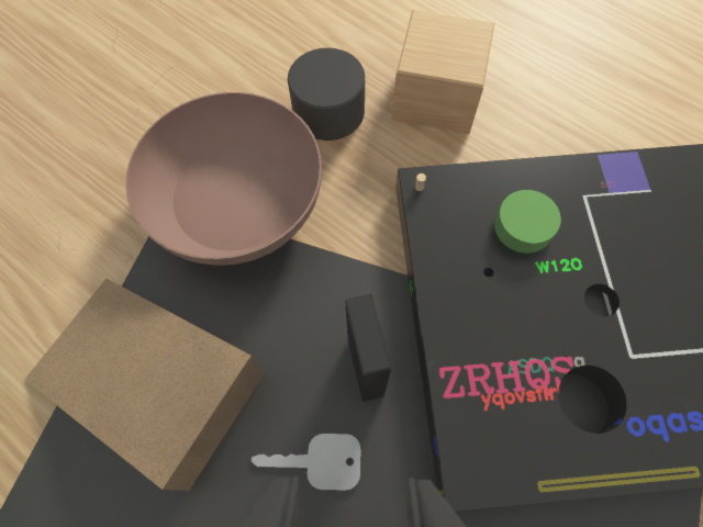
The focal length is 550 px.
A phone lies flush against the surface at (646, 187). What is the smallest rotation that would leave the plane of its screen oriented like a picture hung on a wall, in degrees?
90
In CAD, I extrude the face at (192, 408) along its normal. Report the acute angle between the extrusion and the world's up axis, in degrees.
20
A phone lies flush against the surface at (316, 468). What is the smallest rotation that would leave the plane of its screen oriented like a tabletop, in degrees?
0
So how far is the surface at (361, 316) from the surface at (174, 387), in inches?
3.9
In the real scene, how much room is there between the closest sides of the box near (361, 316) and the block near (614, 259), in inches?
0.8
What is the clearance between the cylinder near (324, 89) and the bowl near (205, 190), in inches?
0.4
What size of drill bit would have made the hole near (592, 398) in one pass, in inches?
1.3
